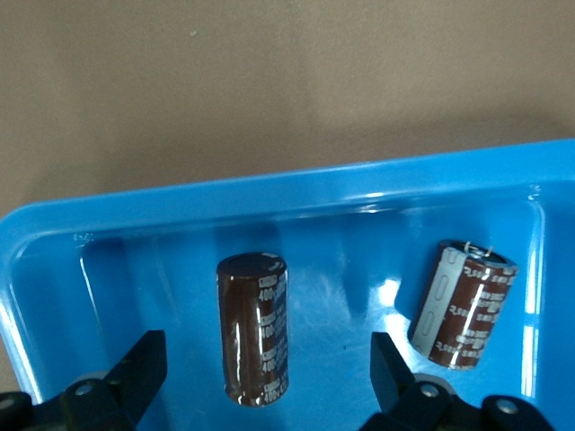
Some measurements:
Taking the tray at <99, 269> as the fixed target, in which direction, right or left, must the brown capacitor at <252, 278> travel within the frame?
left
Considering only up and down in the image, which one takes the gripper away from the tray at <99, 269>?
down
